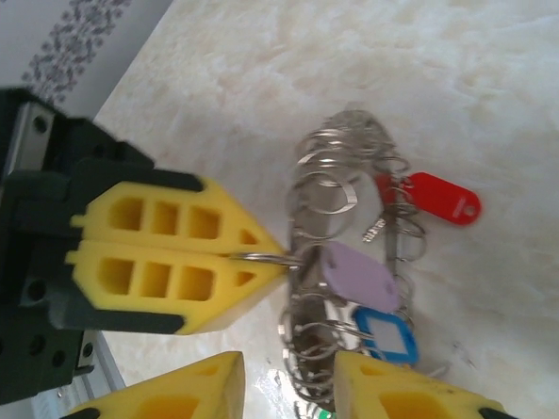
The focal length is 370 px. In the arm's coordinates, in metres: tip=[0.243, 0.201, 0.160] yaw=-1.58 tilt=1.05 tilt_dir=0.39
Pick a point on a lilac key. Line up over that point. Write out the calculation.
Lilac key: at (355, 277)
Where the gripper would land: (439, 394)
Gap right in the picture ≈ 0.001 m
Gap up in the picture ≈ 0.039 m
Picture right, in the arm's axes = (cos(yaw), sin(yaw)) = (cos(-1.58), sin(-1.58)) = (-0.009, -1.000)
Picture up, in the arm's axes = (-sin(yaw), cos(yaw)) = (1.000, -0.009)
Move = gap right * picture right + gap up * picture up = 0.001 * (-0.009, -1.000) + 0.039 * (1.000, -0.009) = (0.039, -0.001) m
New position = tip + move = (0.243, 0.201) + (0.039, -0.001) = (0.282, 0.200) m
Distance to move = sqrt(0.039^2 + (-0.001)^2) = 0.039 m
Lined up already (within 0.02 m)? 0.039 >= 0.02, so no
